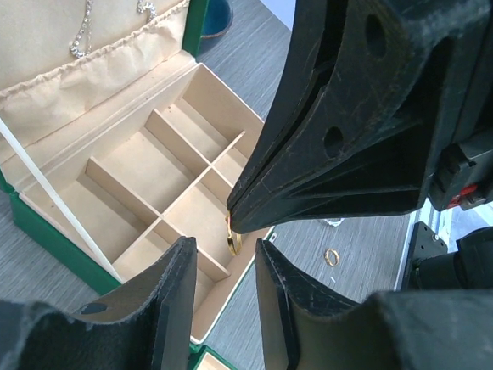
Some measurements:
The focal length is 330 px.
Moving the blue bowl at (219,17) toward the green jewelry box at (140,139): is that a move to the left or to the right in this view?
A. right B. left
B
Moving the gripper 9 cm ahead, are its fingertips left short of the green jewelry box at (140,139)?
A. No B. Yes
B
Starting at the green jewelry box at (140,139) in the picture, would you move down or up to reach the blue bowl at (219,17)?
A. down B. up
B
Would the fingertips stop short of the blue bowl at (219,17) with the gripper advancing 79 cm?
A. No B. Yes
A
